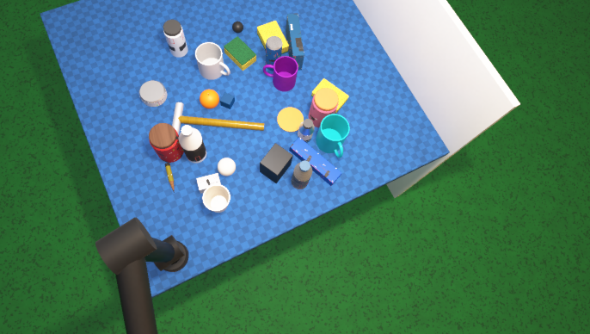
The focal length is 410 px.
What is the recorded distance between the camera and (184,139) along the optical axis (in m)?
1.161

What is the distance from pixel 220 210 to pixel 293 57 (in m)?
0.557

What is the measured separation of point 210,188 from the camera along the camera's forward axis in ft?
3.971

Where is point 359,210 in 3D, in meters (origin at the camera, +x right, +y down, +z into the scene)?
(0.304, 0.203, 1.940)

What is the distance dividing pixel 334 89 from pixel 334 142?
233 mm

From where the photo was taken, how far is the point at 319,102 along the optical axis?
1256 mm

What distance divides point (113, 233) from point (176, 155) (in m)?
0.607

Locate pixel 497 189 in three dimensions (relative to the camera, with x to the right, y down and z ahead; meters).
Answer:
(0.987, 0.111, 2.031)

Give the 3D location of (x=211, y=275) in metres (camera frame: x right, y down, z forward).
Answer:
(-0.365, 0.470, 1.793)

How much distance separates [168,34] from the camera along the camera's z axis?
1297 millimetres

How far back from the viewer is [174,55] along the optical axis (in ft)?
4.624

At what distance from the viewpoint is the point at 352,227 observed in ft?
6.271

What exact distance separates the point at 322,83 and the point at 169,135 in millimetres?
540

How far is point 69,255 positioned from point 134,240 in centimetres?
133.2

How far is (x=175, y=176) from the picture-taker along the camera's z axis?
1.289 metres

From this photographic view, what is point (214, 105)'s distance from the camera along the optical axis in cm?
133.8

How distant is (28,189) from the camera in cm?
183.9

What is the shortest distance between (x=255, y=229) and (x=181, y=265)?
238mm
